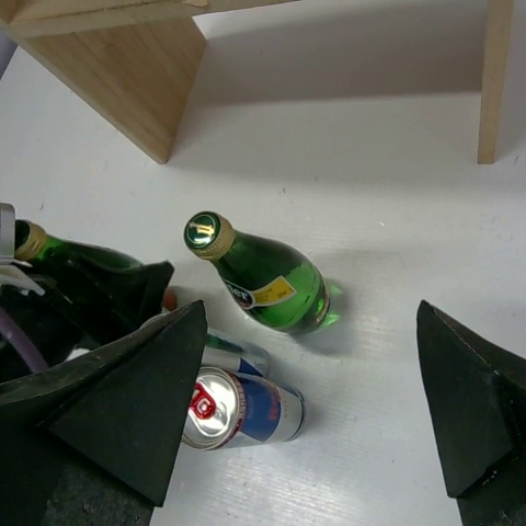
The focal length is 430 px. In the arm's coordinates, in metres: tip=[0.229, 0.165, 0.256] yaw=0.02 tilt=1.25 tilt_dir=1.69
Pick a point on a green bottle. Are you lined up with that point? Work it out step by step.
Green bottle: pixel (270, 278)
Going straight down, the gripper lands at: (410, 380)
Error right in the picture ≈ -0.077 m
Error up in the picture ≈ 0.061 m
Picture right, in the arm's axes = (cos(yaw), sin(yaw)) = (cos(0.02), sin(0.02)) = (1.000, 0.020)
Picture up, in the arm's axes = (-sin(yaw), cos(yaw)) = (-0.020, 1.000)
Move = error right · picture right + error up · picture up = -0.077 · (1.000, 0.020) + 0.061 · (-0.020, 1.000) = (-0.078, 0.059) m
Goal = tip + move = (0.229, 0.165) + (-0.078, 0.059) = (0.151, 0.224) m
Length of the move = √((-0.078)² + 0.059²) = 0.098 m
Lined up (within 0.02 m)? 0.098 ≥ 0.02, so no
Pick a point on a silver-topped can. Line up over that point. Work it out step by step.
Silver-topped can: pixel (239, 410)
Going straight down, the gripper lands at: (410, 380)
Error right in the picture ≈ -0.092 m
Error up in the picture ≈ -0.027 m
Picture right, in the arm's axes = (cos(yaw), sin(yaw)) = (cos(0.02), sin(0.02)) = (1.000, 0.020)
Picture up, in the arm's axes = (-sin(yaw), cos(yaw)) = (-0.020, 1.000)
Move = error right · picture right + error up · picture up = -0.092 · (1.000, 0.020) + (-0.027) · (-0.020, 1.000) = (-0.091, -0.029) m
Goal = tip + move = (0.229, 0.165) + (-0.091, -0.029) = (0.138, 0.136) m
Length of the move = √((-0.091)² + (-0.029)²) = 0.096 m
Lined up before the move (within 0.02 m)? 0.096 ≥ 0.02, so no
